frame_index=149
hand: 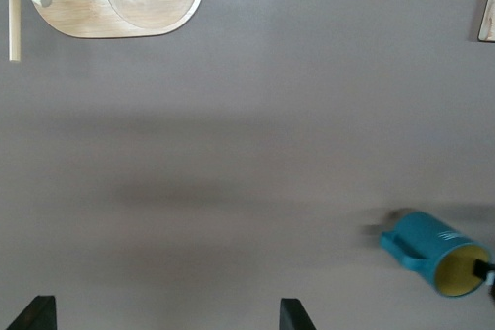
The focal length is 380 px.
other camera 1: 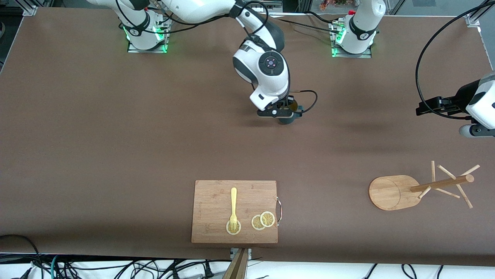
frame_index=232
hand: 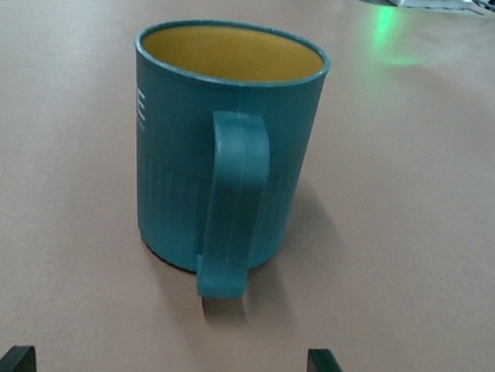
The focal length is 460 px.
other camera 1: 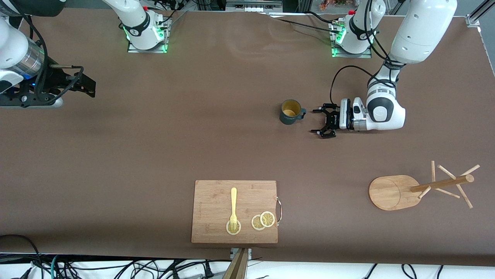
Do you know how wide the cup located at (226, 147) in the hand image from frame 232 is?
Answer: ~70 mm
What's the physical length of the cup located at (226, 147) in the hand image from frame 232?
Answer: ~118 mm
